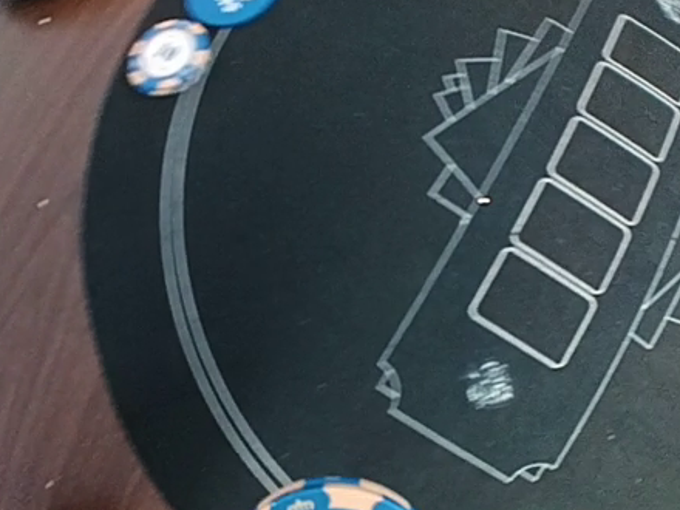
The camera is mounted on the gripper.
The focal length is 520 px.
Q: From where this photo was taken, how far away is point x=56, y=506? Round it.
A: 0.21 meters
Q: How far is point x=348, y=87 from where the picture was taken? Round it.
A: 0.23 meters
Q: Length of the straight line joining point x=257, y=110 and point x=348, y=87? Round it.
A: 0.04 meters
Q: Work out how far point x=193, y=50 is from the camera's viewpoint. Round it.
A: 0.23 meters
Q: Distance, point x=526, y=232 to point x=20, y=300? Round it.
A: 0.25 meters
